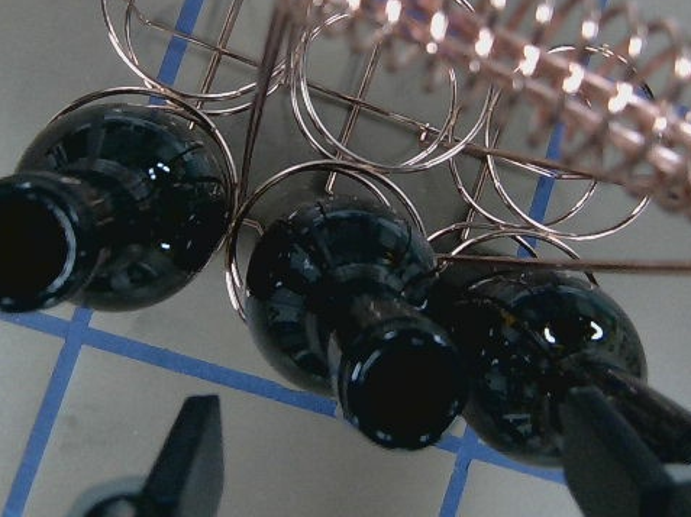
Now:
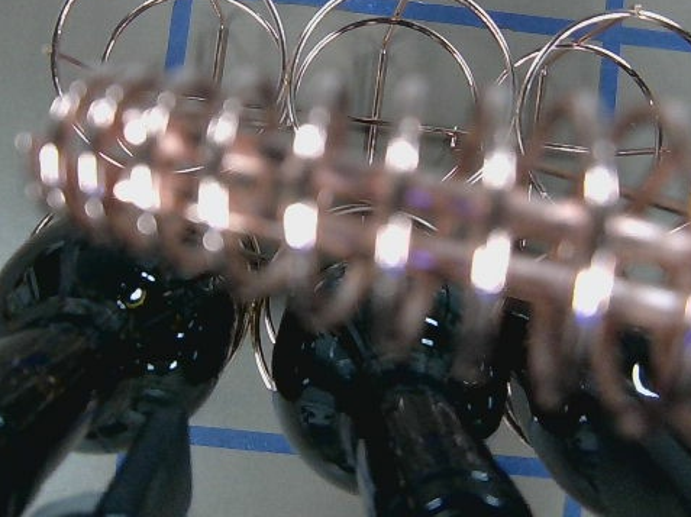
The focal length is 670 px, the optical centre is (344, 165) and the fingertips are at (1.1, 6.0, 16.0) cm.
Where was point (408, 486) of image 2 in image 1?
[369, 327]
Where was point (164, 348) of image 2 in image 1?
[167, 229]
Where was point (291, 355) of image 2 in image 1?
[267, 263]
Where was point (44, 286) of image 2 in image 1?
[71, 155]
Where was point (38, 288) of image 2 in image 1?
[66, 155]
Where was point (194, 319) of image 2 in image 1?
[195, 213]
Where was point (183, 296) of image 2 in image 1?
[190, 191]
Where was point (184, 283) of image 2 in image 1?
[195, 180]
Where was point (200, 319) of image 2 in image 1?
[200, 215]
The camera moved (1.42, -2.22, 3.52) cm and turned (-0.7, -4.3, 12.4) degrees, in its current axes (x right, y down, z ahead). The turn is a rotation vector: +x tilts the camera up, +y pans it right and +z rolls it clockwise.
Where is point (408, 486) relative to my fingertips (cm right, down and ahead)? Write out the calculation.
Same point in image 1: (369, 327)
Lens distortion: small
Corrected for the turn = (369, 327) rotated by (0.7, 4.3, -12.4) degrees = (453, 305)
Disparity in y = 305 − 486 = -181 px
Pixels from centre = 305 − 165 = 140 px
Depth = (focal length × move down − pixels from centre × move ahead) / disparity = (670 × (-2.22) − 140 × 3.52) / (-181) = (-1487.4 − 492.8) / (-181) = -1980.2 / (-181) = 10.9 cm
Right of the camera = (x − centre x) × depth / focal length = (408 − 344) × 10.9 / 670 = 1.0 cm
Down from the camera = (y − centre y) × depth / focal length = (486 − 165) × 10.9 / 670 = 5.2 cm
From the fingertips = (right, down, depth) − fingertips = (1.0, 5.2, 10.9) − (1.1, 6.0, 16.0) = (-0.1, -0.8, -5.1) cm
Between the fingers? maybe
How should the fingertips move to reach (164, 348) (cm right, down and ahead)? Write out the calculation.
Same point in image 1: (167, 229)
Lens distortion: small
Corrected for the turn = (167, 229) rotated by (0.7, 4.3, -12.4) degrees = (236, 250)
Disparity in y = 250 − 348 = -98 px
Pixels from centre = 250 − 165 = 85 px
Depth = (focal length × move down − pixels from centre × move ahead) / disparity = (670 × (-2.22) − 85 × 3.52) / (-98) = (-1487.4 − 299.2) / (-98) = -1786.6 / (-98) = 18.2 cm
Right of the camera = (x − centre x) × depth / focal length = (164 − 344) × 18.2 / 670 = -4.9 cm
Down from the camera = (y − centre y) × depth / focal length = (348 − 165) × 18.2 / 670 = 5.0 cm
From the fingertips = (right, down, depth) − fingertips = (-4.9, 5.0, 18.2) − (1.1, 6.0, 16.0) = (-6.0, -1.0, 2.2) cm
Between the fingers? no
